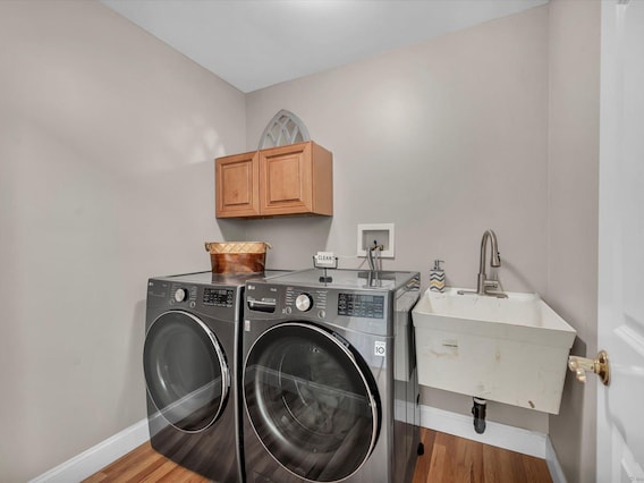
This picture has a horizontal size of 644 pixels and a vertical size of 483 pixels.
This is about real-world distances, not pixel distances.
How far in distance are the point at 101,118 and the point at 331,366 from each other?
6.12 feet

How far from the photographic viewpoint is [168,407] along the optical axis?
162 centimetres

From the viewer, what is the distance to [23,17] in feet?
4.48

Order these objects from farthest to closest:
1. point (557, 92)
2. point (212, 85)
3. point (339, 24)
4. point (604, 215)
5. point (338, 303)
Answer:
point (212, 85)
point (339, 24)
point (557, 92)
point (338, 303)
point (604, 215)

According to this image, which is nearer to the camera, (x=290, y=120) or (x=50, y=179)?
(x=50, y=179)

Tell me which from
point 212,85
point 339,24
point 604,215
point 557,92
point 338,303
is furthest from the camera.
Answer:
point 212,85

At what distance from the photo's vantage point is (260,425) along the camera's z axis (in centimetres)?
136

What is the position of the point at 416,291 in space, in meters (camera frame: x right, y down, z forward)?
(0.60, 0.32, 1.77)

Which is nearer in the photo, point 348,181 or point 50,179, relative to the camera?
point 50,179

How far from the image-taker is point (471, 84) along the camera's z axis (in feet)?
5.83

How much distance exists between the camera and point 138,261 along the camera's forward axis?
1817mm

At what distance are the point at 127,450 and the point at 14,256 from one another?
1.27 meters

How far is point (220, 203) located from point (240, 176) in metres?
0.30

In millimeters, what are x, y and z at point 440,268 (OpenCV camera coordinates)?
(791, 178, 1855)

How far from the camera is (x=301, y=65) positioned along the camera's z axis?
2.19 metres

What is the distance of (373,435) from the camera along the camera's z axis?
3.70 ft

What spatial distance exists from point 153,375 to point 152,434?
42 cm

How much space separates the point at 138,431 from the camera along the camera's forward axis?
1775 mm

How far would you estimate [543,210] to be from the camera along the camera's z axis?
1.61 m

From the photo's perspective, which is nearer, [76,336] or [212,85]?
[76,336]

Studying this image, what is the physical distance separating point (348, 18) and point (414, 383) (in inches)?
86.8

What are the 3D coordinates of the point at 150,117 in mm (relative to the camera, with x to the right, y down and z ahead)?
(-1132, -820, 1887)

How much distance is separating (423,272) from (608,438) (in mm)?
1329
